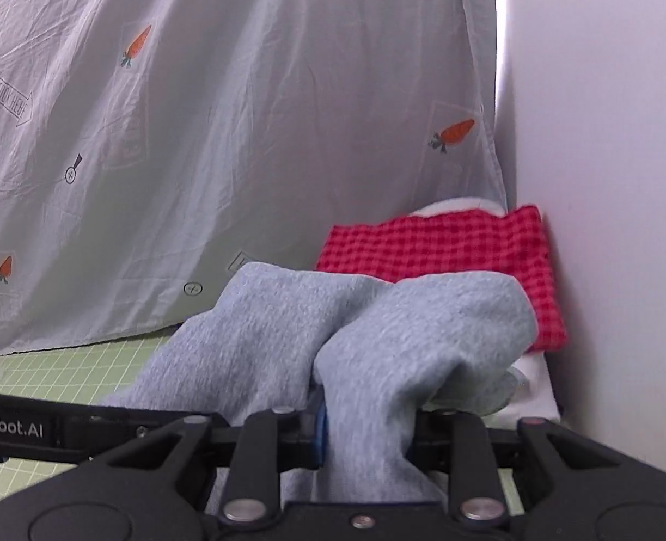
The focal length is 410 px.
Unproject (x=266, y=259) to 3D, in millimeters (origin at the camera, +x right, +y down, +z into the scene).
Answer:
(-97, -17, 580)

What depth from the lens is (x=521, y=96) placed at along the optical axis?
41.7 cm

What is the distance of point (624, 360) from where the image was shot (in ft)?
0.903

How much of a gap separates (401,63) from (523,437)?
484 mm

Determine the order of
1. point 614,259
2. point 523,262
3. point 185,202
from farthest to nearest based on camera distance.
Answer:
point 185,202 > point 523,262 > point 614,259

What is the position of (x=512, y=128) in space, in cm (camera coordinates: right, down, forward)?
(22.7, -18.8, 46.2)

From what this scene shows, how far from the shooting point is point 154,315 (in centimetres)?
63.1

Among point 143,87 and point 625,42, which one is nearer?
point 625,42

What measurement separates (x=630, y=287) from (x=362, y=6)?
1.391 ft

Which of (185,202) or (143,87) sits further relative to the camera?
(185,202)

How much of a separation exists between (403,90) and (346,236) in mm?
203

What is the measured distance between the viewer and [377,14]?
42.3cm

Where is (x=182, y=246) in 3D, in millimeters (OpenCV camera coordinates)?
(-226, -38, 579)

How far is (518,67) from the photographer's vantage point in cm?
41.2

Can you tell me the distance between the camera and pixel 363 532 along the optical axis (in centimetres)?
4.9

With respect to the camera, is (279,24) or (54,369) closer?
(279,24)

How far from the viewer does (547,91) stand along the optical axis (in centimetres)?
35.6

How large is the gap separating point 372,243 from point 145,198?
1.158 ft

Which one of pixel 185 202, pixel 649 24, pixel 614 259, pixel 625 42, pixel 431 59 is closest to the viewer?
pixel 649 24

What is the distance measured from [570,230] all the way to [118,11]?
25.64 inches

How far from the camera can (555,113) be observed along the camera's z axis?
1.145 feet

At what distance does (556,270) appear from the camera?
1.301ft

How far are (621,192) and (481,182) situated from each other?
10.96 inches
